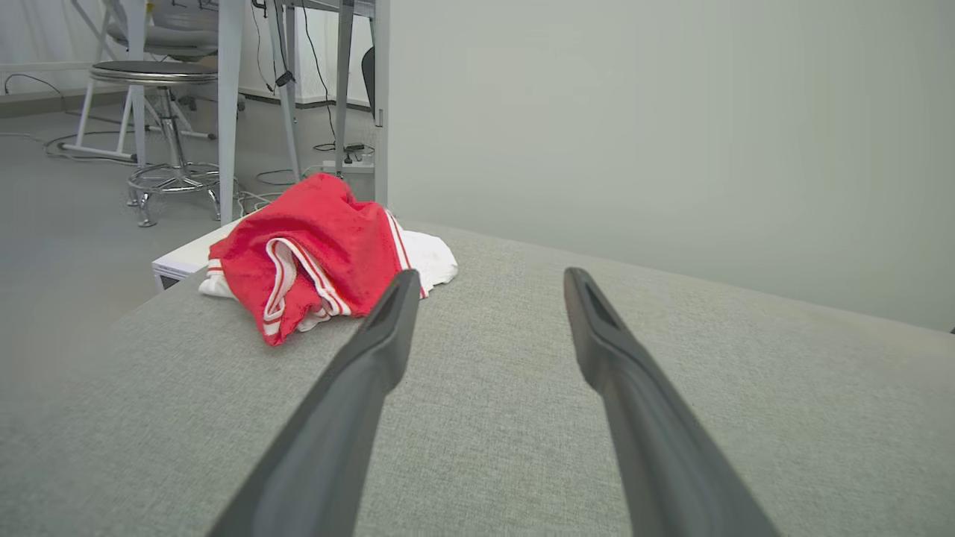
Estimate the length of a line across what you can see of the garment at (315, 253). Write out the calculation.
Actual span ~ 19.1 cm
Edges: (200, 291), (400, 226)
Apparent span = sqrt((400 - 200)**2 + (291 - 226)**2) = 210 px
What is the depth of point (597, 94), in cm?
60.1
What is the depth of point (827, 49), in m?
0.49
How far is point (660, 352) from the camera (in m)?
0.32
